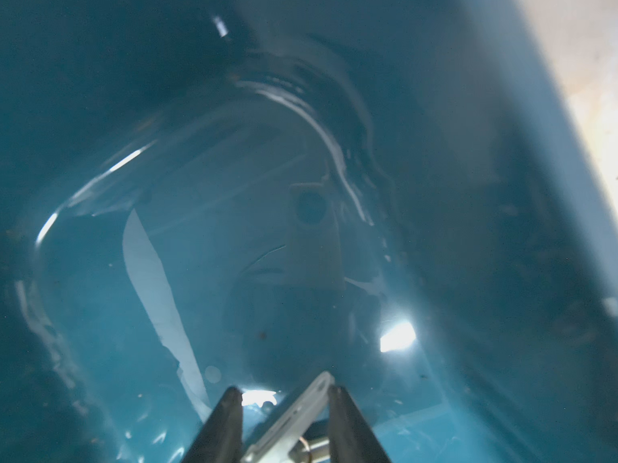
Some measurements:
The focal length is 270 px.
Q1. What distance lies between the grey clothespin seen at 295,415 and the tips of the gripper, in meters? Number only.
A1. 0.018

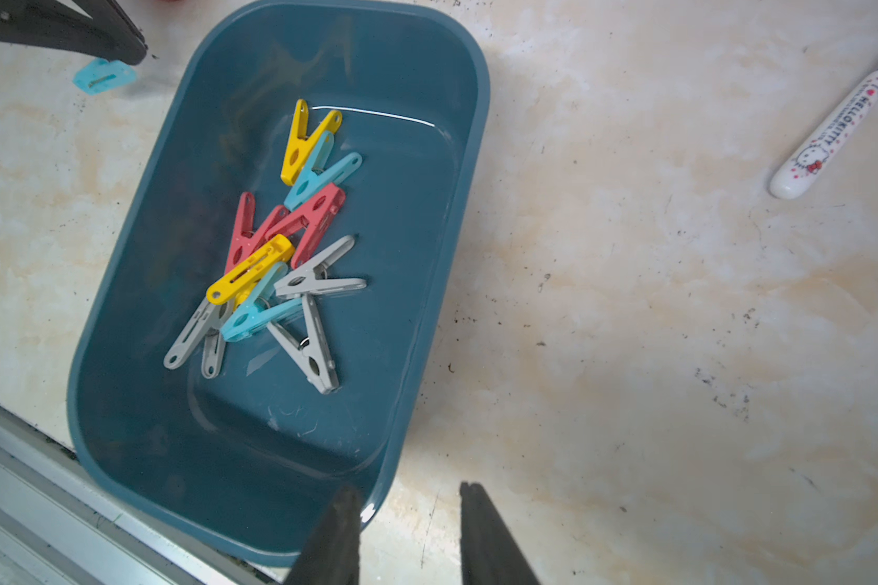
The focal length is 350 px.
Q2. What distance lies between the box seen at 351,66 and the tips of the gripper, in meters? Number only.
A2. 0.232

